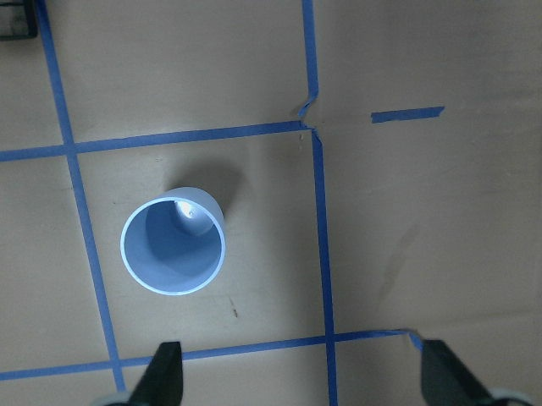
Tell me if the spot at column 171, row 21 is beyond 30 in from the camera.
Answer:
no
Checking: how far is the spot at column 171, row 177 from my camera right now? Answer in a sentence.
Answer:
The spot at column 171, row 177 sits about 14.9 in away.
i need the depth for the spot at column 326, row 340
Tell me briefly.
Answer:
Maybe 16.8 in.
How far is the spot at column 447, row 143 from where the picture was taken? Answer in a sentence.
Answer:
The camera is 15.1 in from the spot at column 447, row 143.
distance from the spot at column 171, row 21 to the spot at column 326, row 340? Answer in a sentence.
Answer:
I'd say 13.9 in.
